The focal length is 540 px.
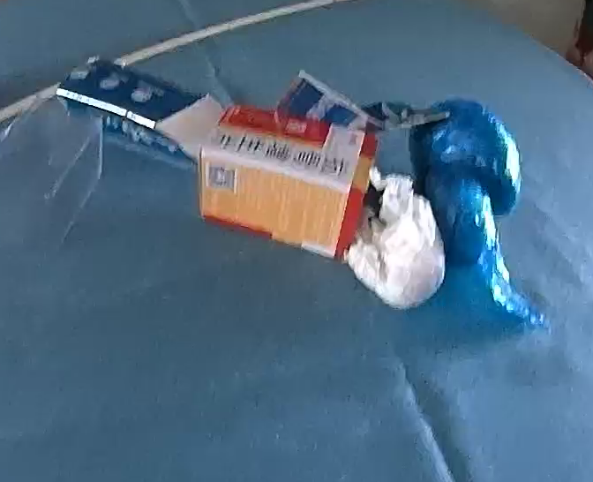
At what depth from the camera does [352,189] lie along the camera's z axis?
0.255 meters

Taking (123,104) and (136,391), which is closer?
(136,391)

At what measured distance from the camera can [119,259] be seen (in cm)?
26.6

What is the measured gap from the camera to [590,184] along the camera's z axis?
39.5 centimetres

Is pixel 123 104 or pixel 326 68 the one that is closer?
pixel 123 104

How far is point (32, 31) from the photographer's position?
1.547 ft

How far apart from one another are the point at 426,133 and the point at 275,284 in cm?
12.5

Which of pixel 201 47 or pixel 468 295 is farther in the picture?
pixel 201 47

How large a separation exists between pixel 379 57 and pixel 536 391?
32.4 centimetres

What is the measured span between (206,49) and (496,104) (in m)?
0.250

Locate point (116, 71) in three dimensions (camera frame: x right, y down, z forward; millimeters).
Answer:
(-100, -107, 305)

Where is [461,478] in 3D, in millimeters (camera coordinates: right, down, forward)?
(76, 96, 211)

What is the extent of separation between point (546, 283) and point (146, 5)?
17.60 inches

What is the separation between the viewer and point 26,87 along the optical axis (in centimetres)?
38.7

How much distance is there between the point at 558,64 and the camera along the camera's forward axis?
22.52 inches

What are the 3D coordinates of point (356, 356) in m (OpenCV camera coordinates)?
(0.028, 0.051, 0.245)

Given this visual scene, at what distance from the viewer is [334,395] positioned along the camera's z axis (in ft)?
0.753

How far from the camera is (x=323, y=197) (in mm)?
262

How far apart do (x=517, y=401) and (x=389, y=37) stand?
15.07 inches

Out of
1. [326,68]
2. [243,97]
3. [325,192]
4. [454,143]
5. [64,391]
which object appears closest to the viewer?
[64,391]

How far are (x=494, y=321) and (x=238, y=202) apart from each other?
0.480 feet

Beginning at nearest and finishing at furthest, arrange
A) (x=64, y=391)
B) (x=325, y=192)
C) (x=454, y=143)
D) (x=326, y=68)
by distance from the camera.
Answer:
(x=64, y=391) → (x=325, y=192) → (x=454, y=143) → (x=326, y=68)

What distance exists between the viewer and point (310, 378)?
0.233m
